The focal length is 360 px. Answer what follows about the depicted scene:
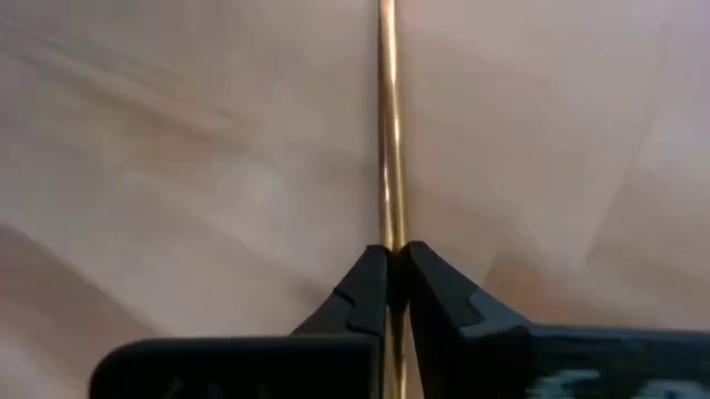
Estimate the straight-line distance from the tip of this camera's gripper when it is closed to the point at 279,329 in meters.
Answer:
0.04

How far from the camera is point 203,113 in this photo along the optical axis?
120 millimetres

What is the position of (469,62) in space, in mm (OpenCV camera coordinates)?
(30, -38, 101)

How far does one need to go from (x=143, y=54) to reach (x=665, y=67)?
0.16 meters

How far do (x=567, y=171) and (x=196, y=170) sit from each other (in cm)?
11.2

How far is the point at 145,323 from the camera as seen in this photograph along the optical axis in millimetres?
122

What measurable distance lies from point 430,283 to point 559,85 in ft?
0.21

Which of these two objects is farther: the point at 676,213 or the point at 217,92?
the point at 217,92

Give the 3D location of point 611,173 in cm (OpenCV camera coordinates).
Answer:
(6.4, -0.7, 9.2)

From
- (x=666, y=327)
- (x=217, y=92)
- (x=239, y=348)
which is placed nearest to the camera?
(x=239, y=348)

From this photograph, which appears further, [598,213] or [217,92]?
[217,92]

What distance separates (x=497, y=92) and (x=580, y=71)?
0.070 feet

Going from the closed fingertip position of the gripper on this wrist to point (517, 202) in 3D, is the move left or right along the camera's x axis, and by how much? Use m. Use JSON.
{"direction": "right", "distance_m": 0.031}

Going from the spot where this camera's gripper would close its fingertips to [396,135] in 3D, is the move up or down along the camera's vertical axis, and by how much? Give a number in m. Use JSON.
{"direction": "up", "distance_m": 0.037}

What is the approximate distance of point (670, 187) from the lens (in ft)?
0.29

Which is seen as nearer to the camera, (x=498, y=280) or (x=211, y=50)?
(x=498, y=280)

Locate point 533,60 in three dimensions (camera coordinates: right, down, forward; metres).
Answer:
(0.046, -0.038, 0.097)

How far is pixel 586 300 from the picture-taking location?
9.2 centimetres

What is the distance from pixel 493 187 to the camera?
98mm

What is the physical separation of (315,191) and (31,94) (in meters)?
0.12

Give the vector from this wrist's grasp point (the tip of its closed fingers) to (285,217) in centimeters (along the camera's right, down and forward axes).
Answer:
(-3.4, -1.3, 0.3)

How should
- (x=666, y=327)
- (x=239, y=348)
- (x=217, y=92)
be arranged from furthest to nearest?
(x=217, y=92), (x=666, y=327), (x=239, y=348)

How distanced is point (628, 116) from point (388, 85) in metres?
0.06

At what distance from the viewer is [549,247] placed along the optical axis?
0.10 meters

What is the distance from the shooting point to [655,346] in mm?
35

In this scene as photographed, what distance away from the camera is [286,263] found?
11.1 centimetres

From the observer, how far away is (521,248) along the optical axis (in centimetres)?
9.6
